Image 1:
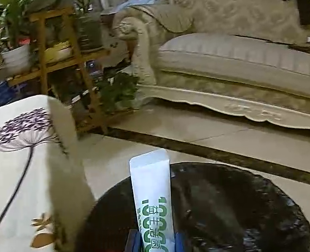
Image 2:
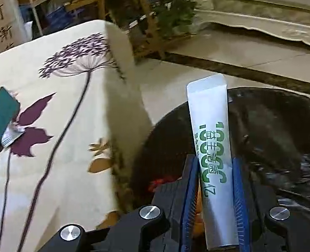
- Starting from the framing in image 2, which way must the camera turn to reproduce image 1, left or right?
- Right
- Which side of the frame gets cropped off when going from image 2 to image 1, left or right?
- Left
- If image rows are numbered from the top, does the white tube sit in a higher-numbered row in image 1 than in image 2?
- Yes
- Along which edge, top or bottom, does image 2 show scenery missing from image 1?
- Bottom
